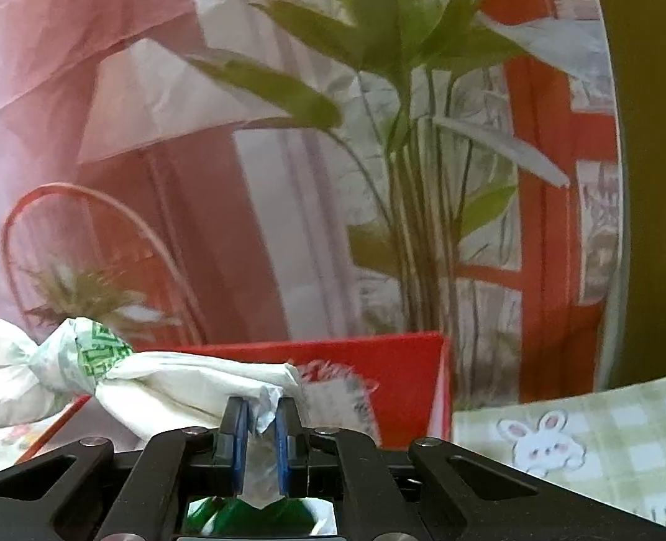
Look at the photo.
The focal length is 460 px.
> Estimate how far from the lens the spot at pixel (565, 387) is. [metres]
0.498 metres.
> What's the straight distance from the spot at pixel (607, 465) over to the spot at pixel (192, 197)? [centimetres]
51.1 centimetres.
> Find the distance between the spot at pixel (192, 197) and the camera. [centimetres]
51.2 centimetres.
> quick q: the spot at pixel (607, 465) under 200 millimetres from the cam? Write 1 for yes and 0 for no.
0
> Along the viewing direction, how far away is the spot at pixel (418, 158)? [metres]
0.452 metres.
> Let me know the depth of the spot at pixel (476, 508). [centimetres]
6.4 centimetres.
